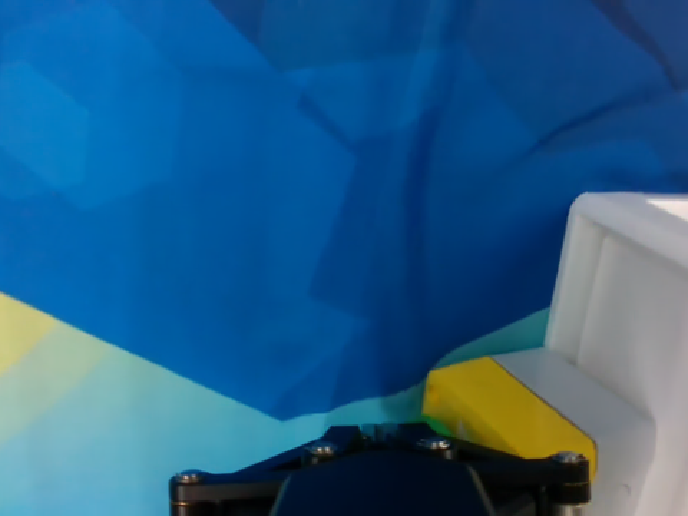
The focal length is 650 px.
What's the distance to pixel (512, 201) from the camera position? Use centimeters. 27.3 centimeters
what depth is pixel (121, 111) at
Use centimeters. 22.5 centimeters
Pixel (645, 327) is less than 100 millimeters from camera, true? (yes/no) no
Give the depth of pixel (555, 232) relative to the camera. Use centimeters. 28.4 centimeters
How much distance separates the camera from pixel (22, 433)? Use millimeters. 261 millimeters
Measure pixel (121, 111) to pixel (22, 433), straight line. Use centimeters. 13.3 centimeters
